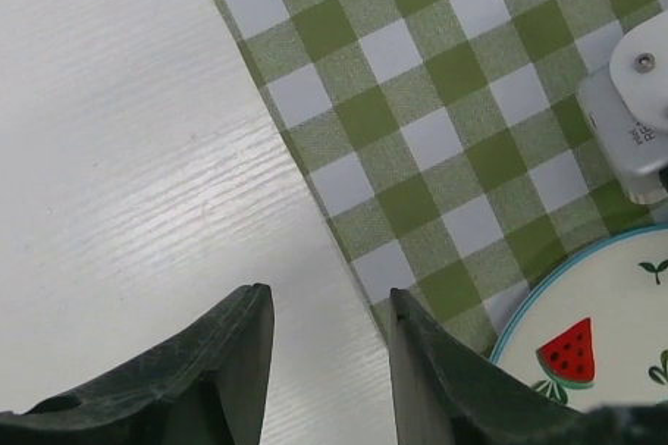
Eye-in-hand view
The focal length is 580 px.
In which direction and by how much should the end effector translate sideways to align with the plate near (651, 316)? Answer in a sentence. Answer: The off-center distance of the plate from the gripper centerline is 0.162 m right.
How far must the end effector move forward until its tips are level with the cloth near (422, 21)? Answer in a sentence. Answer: The fingertips would come level with the cloth after a forward move of 0.178 m.
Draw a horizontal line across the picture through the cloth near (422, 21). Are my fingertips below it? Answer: Yes.
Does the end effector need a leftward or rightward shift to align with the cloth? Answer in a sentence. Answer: In the photo, the cloth is found to the right of the gripper.
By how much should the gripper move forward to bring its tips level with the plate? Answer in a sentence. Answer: The gripper's remaining advance to be level with the plate is 0.073 m.
